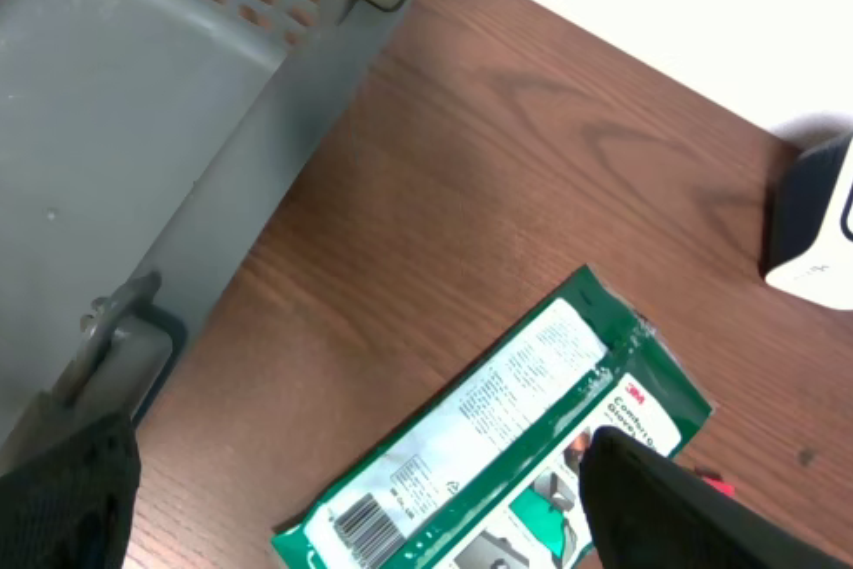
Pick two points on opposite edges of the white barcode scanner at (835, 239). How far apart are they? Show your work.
True size ≈ 13.6 cm
Endpoints: (835, 140), (835, 308)
Size in pixels = 308 − 140 = 168 px
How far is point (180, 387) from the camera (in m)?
0.36
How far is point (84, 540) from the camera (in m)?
0.08
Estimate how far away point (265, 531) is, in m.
0.35
